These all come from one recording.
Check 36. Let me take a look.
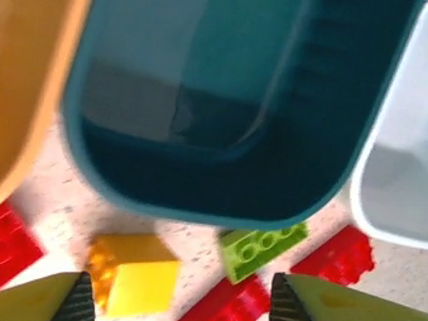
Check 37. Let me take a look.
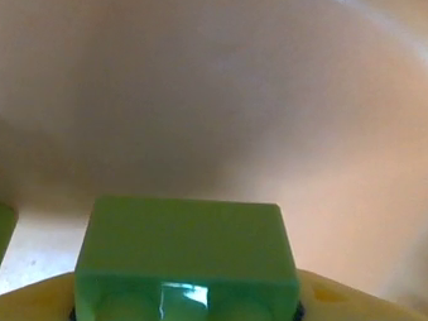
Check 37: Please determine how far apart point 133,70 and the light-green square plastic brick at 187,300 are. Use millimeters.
44 millimetres
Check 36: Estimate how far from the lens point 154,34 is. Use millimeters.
245 millimetres
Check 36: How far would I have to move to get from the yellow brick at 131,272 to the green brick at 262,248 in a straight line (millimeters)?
106 millimetres
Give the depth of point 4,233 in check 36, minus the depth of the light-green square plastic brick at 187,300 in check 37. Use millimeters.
143 millimetres
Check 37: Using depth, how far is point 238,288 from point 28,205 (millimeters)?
50 millimetres
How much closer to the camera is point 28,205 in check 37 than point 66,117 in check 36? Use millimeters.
70 millimetres
